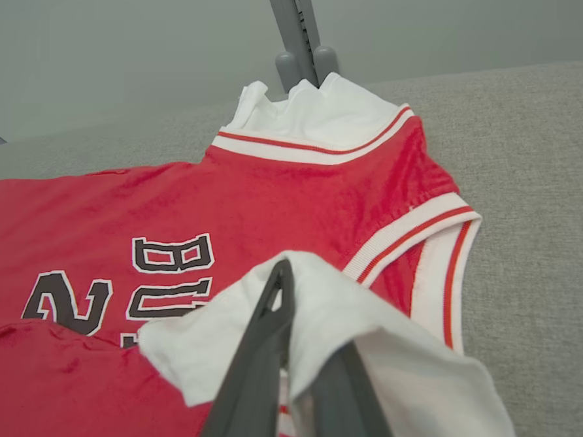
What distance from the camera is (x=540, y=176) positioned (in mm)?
185

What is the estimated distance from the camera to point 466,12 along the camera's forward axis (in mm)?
495

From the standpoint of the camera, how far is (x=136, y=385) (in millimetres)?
167

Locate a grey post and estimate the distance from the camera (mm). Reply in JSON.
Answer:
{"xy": [299, 37], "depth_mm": 586}

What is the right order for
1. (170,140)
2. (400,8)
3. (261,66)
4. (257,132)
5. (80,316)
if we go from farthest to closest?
1. (261,66)
2. (400,8)
3. (170,140)
4. (257,132)
5. (80,316)

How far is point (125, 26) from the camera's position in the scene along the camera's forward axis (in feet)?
2.053

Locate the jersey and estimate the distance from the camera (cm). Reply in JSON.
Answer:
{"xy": [135, 206], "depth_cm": 25.3}

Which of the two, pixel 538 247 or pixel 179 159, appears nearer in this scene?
pixel 538 247

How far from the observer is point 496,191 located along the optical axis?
18.6 cm

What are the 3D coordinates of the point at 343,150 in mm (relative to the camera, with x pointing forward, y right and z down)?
(225, 36, -47)

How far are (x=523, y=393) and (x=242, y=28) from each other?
0.646 metres

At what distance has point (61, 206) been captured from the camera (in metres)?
0.291

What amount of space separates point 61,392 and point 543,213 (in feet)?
0.951

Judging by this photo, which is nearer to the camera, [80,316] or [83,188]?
[80,316]

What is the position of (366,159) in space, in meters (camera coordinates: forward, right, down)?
(0.212, 0.049, -0.038)

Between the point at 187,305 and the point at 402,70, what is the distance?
1.885ft

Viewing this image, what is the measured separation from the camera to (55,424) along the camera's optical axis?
16.7 cm

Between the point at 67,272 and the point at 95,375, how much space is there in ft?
0.313

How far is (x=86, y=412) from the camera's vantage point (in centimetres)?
16.6
